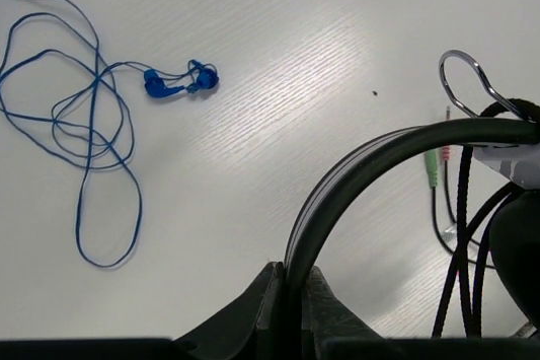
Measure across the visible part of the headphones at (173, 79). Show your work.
Real size ≈ 5.8 cm
Edges: (145, 86), (215, 71)
Size in pixels = √((215 - 145)² + (86 - 71)²) = 72 px
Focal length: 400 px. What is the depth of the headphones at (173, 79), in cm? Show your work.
Distance from the camera = focal length × real size / size in pixels = 400 × 5.8 / 72 = 32.2 cm
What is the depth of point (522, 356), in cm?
3.3
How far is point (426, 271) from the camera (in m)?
0.360
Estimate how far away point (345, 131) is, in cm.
35.4
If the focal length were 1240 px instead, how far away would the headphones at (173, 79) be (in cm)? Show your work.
Distance from the camera = focal length × real size / size in pixels = 1240 × 5.8 / 72 = 99.9 cm
